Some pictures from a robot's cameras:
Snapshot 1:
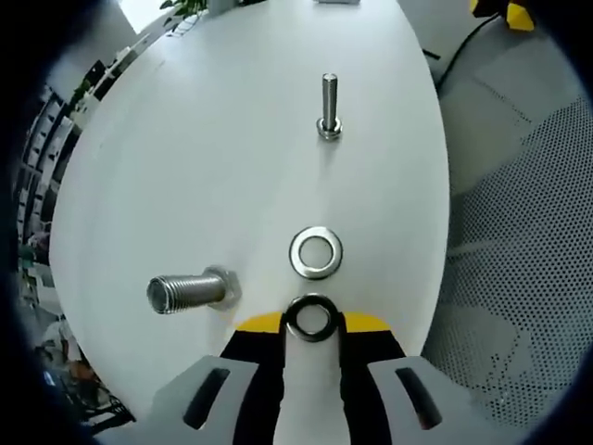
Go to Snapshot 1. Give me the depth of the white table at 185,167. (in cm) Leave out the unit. 16.3
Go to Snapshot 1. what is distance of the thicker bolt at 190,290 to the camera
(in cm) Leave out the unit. 8.7
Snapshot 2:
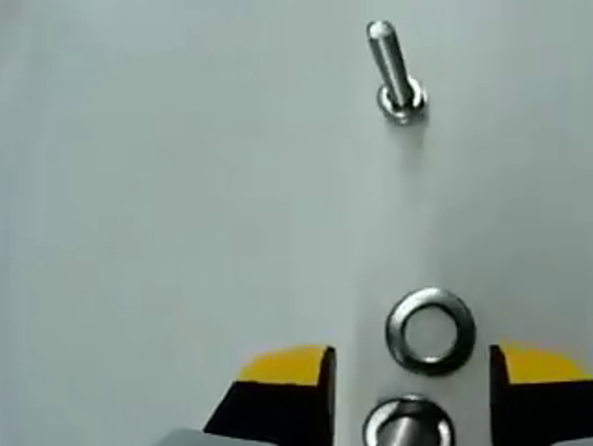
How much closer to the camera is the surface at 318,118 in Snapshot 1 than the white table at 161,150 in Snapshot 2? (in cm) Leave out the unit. 6.4
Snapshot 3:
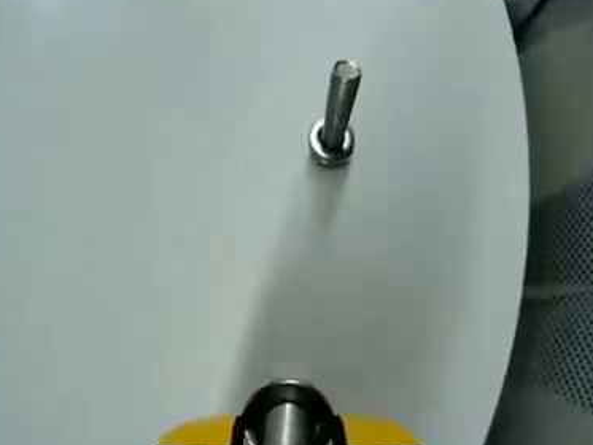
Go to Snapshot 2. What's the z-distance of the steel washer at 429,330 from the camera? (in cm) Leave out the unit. 15.1
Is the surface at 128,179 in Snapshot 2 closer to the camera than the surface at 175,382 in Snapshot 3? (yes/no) no
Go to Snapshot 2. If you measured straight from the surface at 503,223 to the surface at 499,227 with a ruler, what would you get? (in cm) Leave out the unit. 0.2
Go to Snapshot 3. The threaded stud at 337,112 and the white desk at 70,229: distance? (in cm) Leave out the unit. 14.6
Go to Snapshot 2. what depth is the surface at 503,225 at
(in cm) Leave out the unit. 14.4
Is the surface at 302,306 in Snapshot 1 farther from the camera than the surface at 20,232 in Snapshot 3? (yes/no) no
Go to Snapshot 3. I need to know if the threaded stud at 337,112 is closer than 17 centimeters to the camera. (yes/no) yes
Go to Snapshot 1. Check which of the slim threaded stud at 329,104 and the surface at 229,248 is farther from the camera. surface at 229,248
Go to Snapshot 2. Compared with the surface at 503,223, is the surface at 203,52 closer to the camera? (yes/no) no
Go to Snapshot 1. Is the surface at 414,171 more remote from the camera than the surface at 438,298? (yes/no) yes
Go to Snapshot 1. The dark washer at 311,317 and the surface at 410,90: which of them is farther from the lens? surface at 410,90
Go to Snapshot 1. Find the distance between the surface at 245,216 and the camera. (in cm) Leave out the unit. 14.7
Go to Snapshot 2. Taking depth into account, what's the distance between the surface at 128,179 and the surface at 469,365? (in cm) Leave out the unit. 21.6
